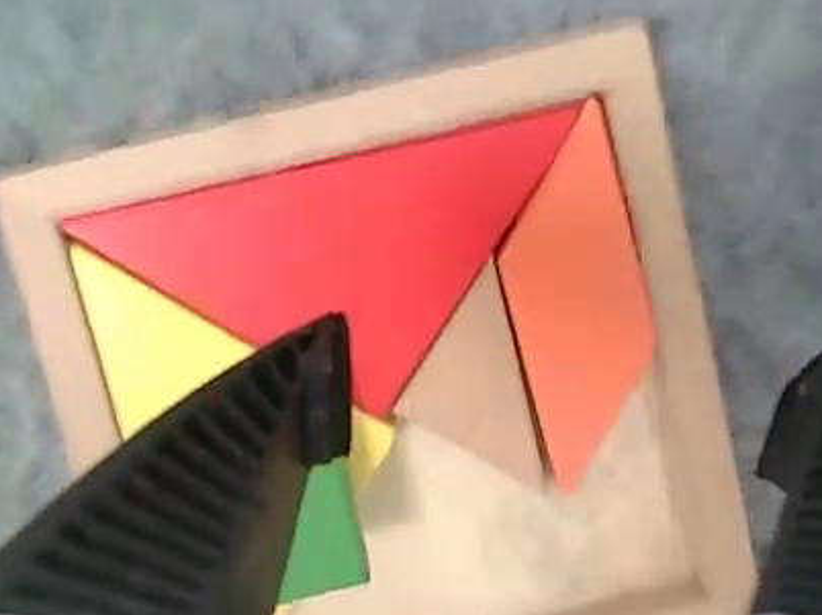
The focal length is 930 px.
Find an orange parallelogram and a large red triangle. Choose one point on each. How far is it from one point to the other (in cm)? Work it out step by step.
Orange parallelogram: at (577, 299), depth ≈ 17.1 cm
Large red triangle: at (352, 240), depth ≈ 16.7 cm
Offset across the image ≈ 4.3 cm
Depth offset = 17.1 - 16.7 = 0.4 cm
Distance = √(offset across the image² + depth offset²) = √(4.3² + 0.4²) = 4.3 cm
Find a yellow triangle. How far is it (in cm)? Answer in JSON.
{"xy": [158, 342], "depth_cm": 16.8}
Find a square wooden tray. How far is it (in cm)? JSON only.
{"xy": [352, 109], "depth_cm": 16.5}
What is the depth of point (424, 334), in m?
0.169
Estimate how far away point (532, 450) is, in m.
0.178
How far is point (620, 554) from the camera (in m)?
0.181
